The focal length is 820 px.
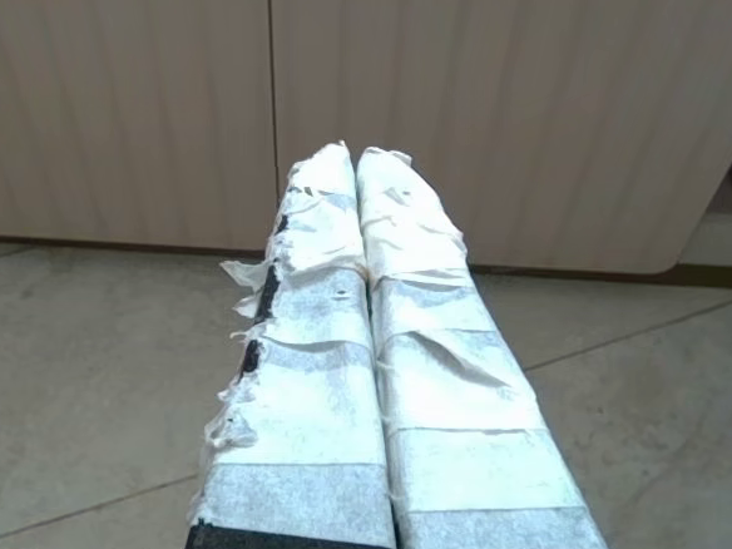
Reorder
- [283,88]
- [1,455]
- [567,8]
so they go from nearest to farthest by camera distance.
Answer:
[567,8] → [283,88] → [1,455]

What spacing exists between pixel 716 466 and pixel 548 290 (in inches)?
9.63

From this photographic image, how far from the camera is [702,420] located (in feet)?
2.841

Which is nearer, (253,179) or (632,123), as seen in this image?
(632,123)

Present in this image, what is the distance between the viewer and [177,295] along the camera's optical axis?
36.29 inches

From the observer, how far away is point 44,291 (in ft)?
3.003

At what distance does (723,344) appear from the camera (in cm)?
92.6

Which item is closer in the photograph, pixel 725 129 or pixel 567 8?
pixel 567 8

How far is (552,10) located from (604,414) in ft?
1.384

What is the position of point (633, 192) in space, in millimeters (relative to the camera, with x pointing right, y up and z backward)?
(257, 80, -814)

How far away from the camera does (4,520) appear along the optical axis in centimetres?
74.7

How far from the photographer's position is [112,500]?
0.767 m

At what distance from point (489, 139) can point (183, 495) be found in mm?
439

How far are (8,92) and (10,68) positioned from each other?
3.0 centimetres

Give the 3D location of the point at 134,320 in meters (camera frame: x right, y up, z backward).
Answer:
(-0.257, -0.051, -0.897)

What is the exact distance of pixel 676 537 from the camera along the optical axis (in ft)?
2.593

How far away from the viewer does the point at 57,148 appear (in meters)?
0.786

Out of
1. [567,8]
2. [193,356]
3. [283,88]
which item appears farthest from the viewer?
[193,356]

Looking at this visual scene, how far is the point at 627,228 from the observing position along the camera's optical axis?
85.5 centimetres

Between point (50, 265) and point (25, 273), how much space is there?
3.0cm

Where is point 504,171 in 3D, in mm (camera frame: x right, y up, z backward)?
(132, 100, -796)

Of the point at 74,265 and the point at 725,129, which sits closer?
the point at 725,129

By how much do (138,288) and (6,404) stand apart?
19.1 cm
